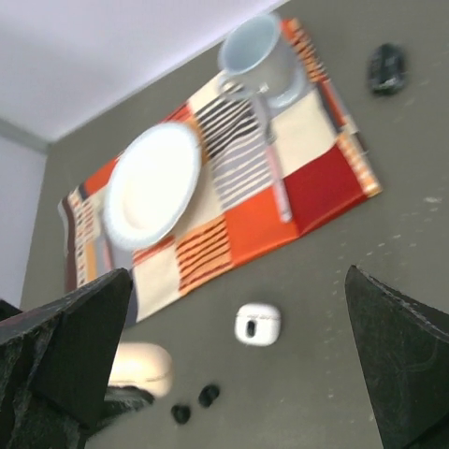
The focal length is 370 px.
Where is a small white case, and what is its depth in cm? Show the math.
Position in the image: (258, 324)
Opposite edges: (235, 322), (280, 327)
Apparent span = √((280 − 235)² + (327 − 322)²) = 45 px
Actual span ≈ 5.4 cm
Depth = focal length × actual span ÷ apparent span = 370 × 5.4 ÷ 45 = 44.4 cm
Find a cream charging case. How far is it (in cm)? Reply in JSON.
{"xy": [139, 367], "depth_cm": 23.4}
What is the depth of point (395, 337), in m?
0.102
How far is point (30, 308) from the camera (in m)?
0.715
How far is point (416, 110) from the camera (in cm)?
40.3
